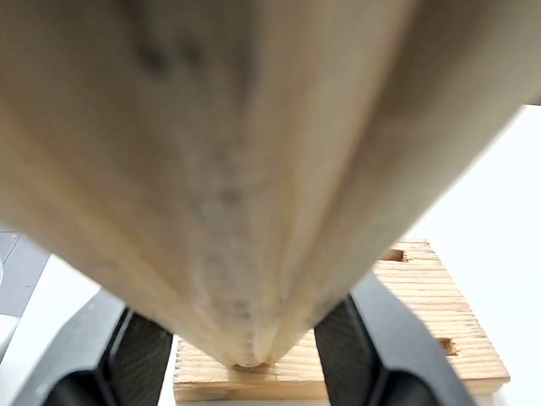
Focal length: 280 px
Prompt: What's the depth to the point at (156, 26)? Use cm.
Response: 3.1

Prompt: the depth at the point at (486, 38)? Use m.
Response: 0.035

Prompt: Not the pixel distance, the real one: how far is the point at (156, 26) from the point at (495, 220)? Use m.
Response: 0.394

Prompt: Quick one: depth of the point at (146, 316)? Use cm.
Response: 6.4

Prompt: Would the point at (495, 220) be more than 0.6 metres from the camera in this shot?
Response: No.

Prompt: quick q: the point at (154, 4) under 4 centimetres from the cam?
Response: Yes.

